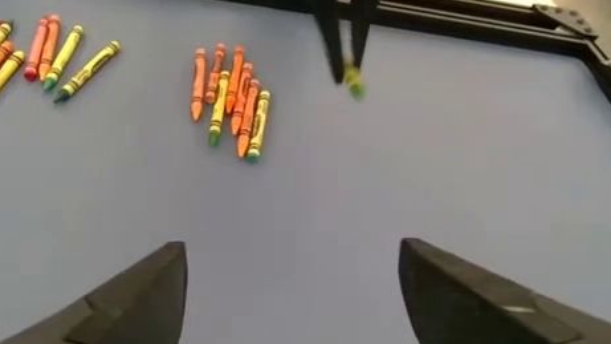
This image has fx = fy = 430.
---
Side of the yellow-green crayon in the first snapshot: left.
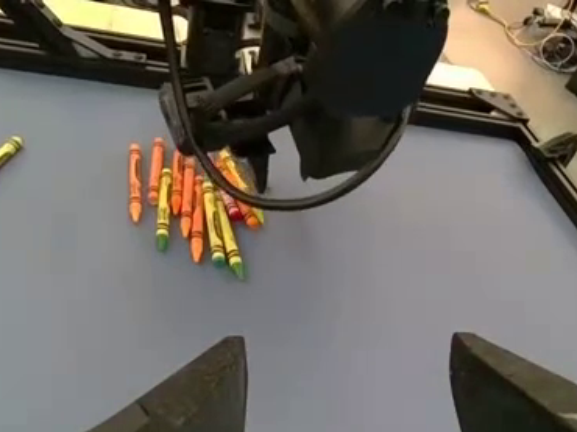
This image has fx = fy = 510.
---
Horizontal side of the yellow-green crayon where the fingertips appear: right
